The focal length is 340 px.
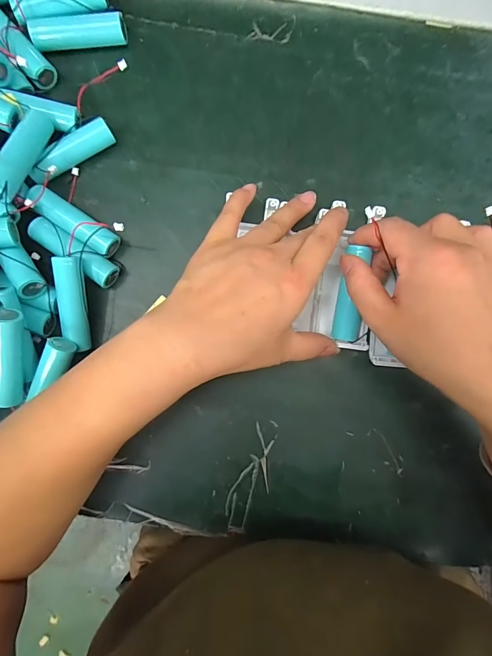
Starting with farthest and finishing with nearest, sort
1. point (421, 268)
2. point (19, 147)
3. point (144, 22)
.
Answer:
point (144, 22)
point (19, 147)
point (421, 268)

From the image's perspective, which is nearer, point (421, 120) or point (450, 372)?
point (450, 372)

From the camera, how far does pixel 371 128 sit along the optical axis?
0.858ft

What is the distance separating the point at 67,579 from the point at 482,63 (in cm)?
128.8

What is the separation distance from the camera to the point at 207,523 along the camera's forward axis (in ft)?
0.82

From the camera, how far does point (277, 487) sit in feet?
0.83

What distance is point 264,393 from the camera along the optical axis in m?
0.26

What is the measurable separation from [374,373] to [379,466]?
0.07m

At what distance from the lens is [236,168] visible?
0.26 m

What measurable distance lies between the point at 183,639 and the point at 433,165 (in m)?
0.33

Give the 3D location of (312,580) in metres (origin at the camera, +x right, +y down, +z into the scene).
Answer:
(0.034, 0.130, 0.176)

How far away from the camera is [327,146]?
10.27 inches

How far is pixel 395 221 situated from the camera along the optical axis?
0.645 ft

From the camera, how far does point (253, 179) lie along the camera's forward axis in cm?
25.8

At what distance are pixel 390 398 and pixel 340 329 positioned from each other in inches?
2.77

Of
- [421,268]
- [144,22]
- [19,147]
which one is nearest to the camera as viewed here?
[421,268]

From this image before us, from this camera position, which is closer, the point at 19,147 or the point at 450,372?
the point at 450,372

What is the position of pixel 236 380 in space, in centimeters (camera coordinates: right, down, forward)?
(-0.7, 4.0, 25.4)

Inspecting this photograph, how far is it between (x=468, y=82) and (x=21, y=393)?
397 mm

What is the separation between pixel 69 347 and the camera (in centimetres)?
22.5

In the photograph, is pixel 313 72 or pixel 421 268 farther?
pixel 313 72

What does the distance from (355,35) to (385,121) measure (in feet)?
0.22

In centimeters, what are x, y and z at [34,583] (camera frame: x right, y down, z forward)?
(-53.4, 64.5, 85.6)
